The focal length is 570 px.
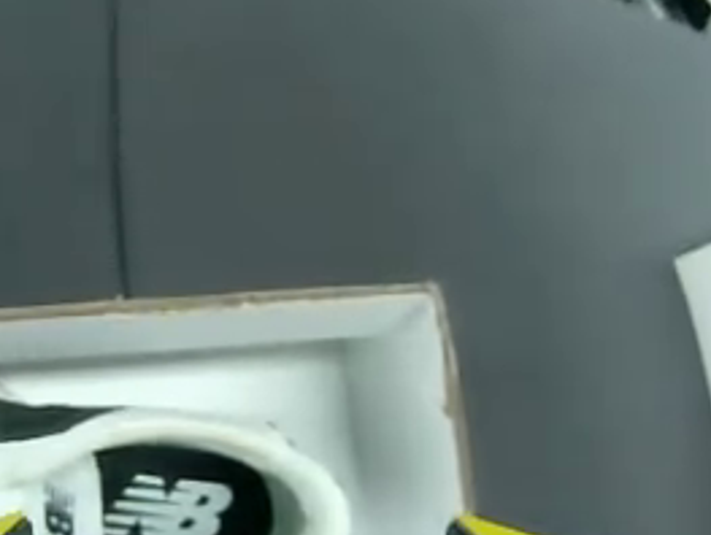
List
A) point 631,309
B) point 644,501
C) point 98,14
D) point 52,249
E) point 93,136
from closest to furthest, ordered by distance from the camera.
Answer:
point 52,249 < point 93,136 < point 98,14 < point 644,501 < point 631,309

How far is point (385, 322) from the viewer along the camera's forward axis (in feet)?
0.857

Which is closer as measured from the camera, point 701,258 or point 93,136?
point 93,136

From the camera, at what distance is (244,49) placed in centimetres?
36.9

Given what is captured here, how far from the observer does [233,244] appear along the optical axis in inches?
12.71

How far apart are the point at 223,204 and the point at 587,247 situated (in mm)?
290

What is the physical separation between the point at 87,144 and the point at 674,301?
495mm

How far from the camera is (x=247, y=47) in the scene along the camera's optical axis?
1.216 ft

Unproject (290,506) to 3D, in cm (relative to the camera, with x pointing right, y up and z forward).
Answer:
(-2.4, -9.8, 21.9)

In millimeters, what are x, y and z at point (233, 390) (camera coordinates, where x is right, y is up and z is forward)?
(-64, -65, 293)

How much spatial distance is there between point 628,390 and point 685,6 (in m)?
1.912

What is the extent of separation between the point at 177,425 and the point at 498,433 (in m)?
0.232

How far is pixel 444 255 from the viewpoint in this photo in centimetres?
37.8

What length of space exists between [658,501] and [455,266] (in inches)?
10.65

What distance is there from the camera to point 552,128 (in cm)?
46.7

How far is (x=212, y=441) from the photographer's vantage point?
20.0cm

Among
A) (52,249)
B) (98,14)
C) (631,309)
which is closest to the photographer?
(52,249)

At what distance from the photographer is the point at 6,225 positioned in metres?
0.274

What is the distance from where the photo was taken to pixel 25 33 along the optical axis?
1.022ft

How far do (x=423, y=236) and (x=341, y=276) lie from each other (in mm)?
67

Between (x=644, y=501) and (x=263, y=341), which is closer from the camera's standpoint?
(x=263, y=341)

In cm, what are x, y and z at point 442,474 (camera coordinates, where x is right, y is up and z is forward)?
(4.0, -8.7, 23.3)

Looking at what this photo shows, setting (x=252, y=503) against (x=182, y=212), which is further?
(x=182, y=212)
